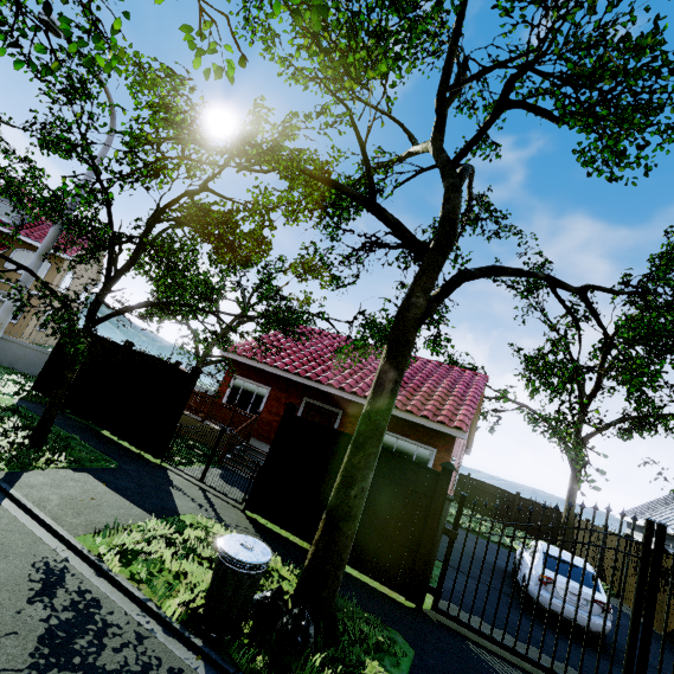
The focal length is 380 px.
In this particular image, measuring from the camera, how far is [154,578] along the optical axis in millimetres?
5139

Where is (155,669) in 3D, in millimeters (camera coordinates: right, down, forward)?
(-1742, 3188, 3721)

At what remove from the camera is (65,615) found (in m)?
3.92

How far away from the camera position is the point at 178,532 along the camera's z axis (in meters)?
6.60

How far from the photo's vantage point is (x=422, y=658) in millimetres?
5629

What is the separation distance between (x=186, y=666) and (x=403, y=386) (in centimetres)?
1220

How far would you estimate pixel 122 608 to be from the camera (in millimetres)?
4391

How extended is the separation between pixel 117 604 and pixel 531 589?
9.13m

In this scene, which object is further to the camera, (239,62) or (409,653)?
(409,653)

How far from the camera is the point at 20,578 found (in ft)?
13.7

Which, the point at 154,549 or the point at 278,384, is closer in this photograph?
the point at 154,549

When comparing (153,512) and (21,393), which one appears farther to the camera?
(21,393)

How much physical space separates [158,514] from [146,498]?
71 centimetres

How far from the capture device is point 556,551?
34.2 feet

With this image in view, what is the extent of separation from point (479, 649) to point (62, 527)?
6.90m

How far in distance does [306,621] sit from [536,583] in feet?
23.7

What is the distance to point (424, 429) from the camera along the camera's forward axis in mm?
13516

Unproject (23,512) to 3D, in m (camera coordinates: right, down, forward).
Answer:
(-4.56, 2.54, 5.51)

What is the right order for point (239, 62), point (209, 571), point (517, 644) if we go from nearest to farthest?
1. point (239, 62)
2. point (209, 571)
3. point (517, 644)

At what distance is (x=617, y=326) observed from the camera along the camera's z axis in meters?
11.0

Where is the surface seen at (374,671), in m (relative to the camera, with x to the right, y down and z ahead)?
(0.47, 4.15, 4.89)

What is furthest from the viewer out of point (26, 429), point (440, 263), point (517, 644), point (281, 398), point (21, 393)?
point (281, 398)

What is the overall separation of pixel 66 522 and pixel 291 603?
3.52 meters
